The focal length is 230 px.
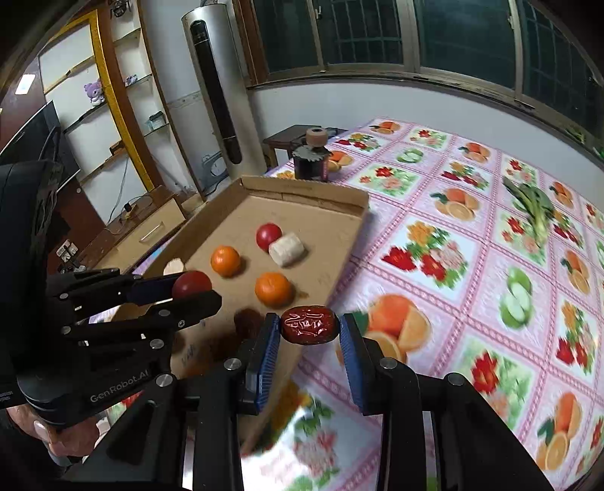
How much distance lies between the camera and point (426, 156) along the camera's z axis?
1.331ft

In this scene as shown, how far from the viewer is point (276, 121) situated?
1.738m

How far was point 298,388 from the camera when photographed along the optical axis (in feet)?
0.560

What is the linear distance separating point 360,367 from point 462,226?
0.909ft

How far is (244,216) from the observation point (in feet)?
1.072

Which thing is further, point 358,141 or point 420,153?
point 358,141

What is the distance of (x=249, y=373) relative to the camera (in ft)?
0.238

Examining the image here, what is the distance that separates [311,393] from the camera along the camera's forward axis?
0.547 feet

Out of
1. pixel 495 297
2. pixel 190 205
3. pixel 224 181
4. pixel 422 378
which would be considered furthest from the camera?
pixel 224 181

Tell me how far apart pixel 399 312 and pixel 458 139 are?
509 mm

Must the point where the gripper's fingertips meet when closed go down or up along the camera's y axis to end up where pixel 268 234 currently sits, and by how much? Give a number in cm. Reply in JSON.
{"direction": "up", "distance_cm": 6.5}

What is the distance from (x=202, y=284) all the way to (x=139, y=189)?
2082mm

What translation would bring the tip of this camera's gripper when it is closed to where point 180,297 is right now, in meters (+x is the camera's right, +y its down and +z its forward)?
(-0.081, -0.013, 0.000)

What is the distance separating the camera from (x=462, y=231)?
256 mm

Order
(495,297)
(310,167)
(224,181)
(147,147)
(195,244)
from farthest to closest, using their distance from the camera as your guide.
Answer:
(224,181) > (147,147) > (310,167) > (195,244) > (495,297)

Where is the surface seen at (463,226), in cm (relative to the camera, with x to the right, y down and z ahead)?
(21.0, -4.5, 26.1)

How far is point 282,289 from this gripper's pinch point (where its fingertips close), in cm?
8.6

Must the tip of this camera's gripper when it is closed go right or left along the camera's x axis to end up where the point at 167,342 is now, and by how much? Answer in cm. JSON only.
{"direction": "left", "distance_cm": 7.1}

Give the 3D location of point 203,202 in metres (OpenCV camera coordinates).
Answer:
(-0.965, -0.531, 1.953)

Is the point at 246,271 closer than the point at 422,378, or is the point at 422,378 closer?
the point at 422,378

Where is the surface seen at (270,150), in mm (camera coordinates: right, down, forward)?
(-266, -769, 1493)

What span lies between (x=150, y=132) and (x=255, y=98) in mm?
962

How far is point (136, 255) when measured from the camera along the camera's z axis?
1.405 metres

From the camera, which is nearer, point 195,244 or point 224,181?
point 195,244

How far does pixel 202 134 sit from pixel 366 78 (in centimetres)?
149.5

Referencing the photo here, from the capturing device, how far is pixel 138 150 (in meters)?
1.329

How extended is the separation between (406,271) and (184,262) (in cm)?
27.1
